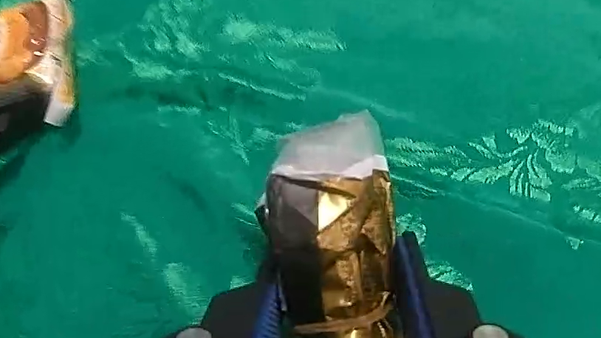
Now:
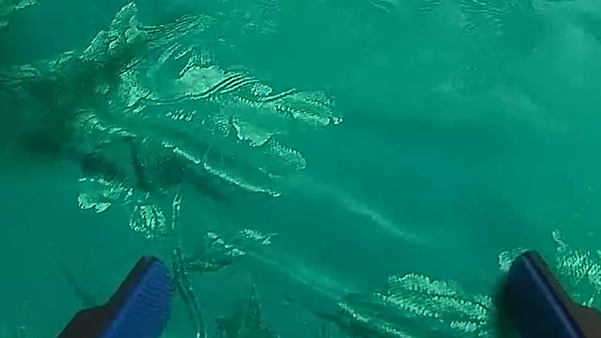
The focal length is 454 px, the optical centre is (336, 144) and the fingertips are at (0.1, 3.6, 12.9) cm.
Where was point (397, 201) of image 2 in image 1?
[388, 94]
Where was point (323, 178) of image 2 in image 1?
[334, 85]
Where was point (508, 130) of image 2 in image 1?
[471, 42]
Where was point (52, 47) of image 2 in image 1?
[114, 22]
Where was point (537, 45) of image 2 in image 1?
out of view
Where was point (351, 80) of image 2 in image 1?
[350, 18]
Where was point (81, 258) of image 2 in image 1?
[168, 159]
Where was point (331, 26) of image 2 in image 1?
out of view
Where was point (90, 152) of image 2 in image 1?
[164, 90]
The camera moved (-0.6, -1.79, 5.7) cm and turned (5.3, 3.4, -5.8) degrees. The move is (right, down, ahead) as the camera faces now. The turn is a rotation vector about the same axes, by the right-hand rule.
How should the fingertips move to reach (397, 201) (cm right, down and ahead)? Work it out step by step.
Match in image 1: (388, 94)
Lens distortion: small
Without the rotation = (388, 94) rotated by (-5.3, -3.4, 5.8) degrees = (363, 140)
Disparity in y = 140 − 201 = -61 px
Pixels from centre = 140 − 144 = -4 px
Depth = (focal length × move down − pixels from centre × move ahead) / disparity = (454 × (-1.79) − (-4) × 5.7) / (-61) = (-812.66 − (-22.8)) / (-61) = -789.86 / (-61) = 12.9 cm
Right of the camera = (x − centre x) × depth / focal length = (397 − 336) × 12.9 / 454 = 1.7 cm
Down from the camera = (y − centre y) × depth / focal length = (201 − 144) × 12.9 / 454 = 1.6 cm
Offset = (right, down, depth) − fingertips = (1.7, 1.6, 12.9) − (0.1, 3.6, 12.9) = (1.6, -2.0, 0.0) cm
If I closed now, would that point be between the fingertips? no
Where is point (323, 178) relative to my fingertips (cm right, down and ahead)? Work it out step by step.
Match in image 1: (334, 85)
Lens distortion: small
Without the rotation = (334, 85) rotated by (-5.3, -3.4, 5.8) degrees = (311, 126)
Disparity in y = 126 − 178 = -52 px
Pixels from centre = 126 − 144 = -18 px
Depth = (focal length × move down − pixels from centre × move ahead) / disparity = (454 × (-1.79) − (-18) × 5.7) / (-52) = (-812.66 − (-102.6)) / (-52) = -710.06 / (-52) = 13.7 cm
Right of the camera = (x − centre x) × depth / focal length = (323 − 336) × 13.7 / 454 = -0.4 cm
Down from the camera = (y − centre y) × depth / focal length = (178 − 144) × 13.7 / 454 = 1.0 cm
Offset = (right, down, depth) − fingertips = (-0.4, 1.0, 13.7) − (0.1, 3.6, 12.9) = (-0.5, -2.6, 0.8) cm
If I closed now, would that point be between the fingertips? no
